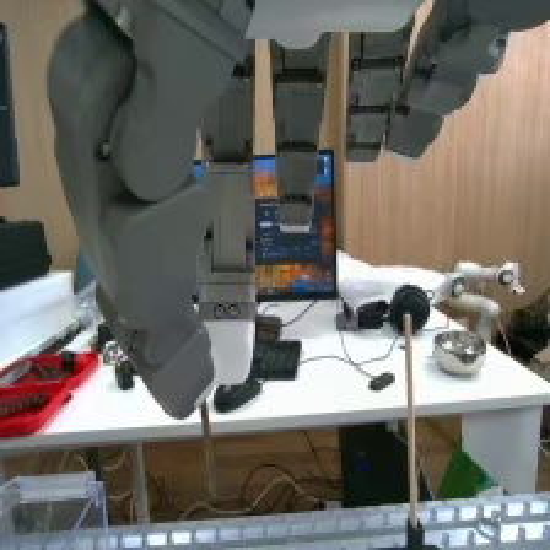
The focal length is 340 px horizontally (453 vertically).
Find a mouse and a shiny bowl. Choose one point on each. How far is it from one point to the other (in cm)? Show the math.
Mouse: at (227, 398), depth ≈ 65.6 cm
Shiny bowl: at (455, 352), depth ≈ 73.3 cm
Difference across the image ≈ 49.1 cm
Depth difference = 73.3 − 65.6 = 7.7 cm
Total distance = √(difference across the image² + depth difference²) = √(49.1² + 7.7²) = 49.7 cm
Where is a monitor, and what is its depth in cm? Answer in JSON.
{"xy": [288, 266], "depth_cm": 97.5}
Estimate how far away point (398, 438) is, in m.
1.02
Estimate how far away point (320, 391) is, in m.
0.71
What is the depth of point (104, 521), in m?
0.31
